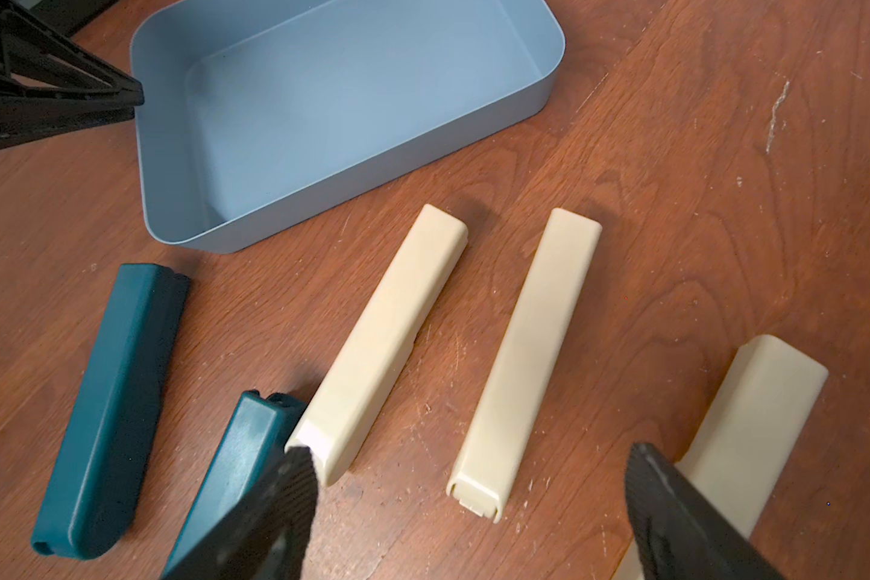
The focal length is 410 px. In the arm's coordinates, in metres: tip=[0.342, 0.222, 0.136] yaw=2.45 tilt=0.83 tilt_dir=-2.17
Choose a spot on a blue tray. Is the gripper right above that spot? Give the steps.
Blue tray: pixel (381, 45)
Where the gripper would land: (503, 441)
Gap right in the image ≈ -0.088 m
Gap up in the image ≈ 0.250 m
Image right, in the arm's axes = (cos(yaw), sin(yaw)) = (cos(2.45), sin(2.45)) = (-0.770, 0.638)
Image up, in the arm's axes = (-sin(yaw), cos(yaw)) = (-0.638, -0.770)
Move = gap right · image right + gap up · image up = -0.088 · (-0.770, 0.638) + 0.250 · (-0.638, -0.770) = (-0.092, -0.249) m
Target = tip + move = (0.342, 0.222) + (-0.092, -0.249) = (0.250, -0.027) m
Length of the move = √((-0.092)² + (-0.249)²) = 0.265 m
Lined up (within 0.02 m)? 0.265 ≥ 0.02, so no
